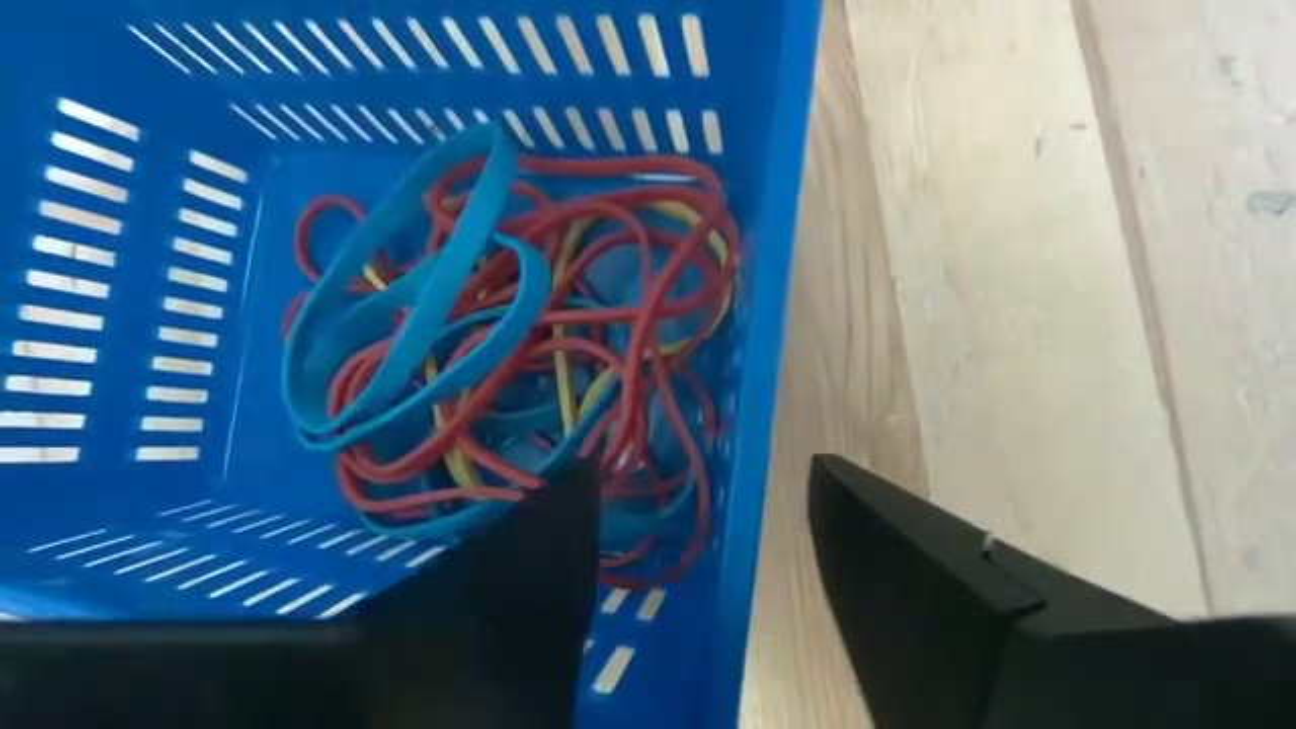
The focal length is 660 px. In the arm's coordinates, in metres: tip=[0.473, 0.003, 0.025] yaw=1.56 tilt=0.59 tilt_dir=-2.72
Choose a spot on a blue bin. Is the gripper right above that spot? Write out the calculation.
Blue bin: at (770, 304)
Spot straight below the gripper: (729, 485)
Gap right in the picture ≈ 0.014 m
Gap up in the picture ≈ 0.022 m
Picture right, in the arm's axes = (cos(yaw), sin(yaw)) = (cos(1.56), sin(1.56)) = (0.011, 1.000)
Picture up, in the arm's axes = (-sin(yaw), cos(yaw)) = (-1.000, 0.011)
Move = gap right × picture right + gap up × picture up = 0.014 × (0.011, 1.000) + 0.022 × (-1.000, 0.011) = (-0.022, 0.014) m
New position = tip + move = (0.473, 0.003) + (-0.022, 0.014) = (0.451, 0.017) m
Distance to move = √((-0.022)² + 0.014²) = 0.026 m
Lined up (within 0.02 m)? 0.026 ≥ 0.02, so no
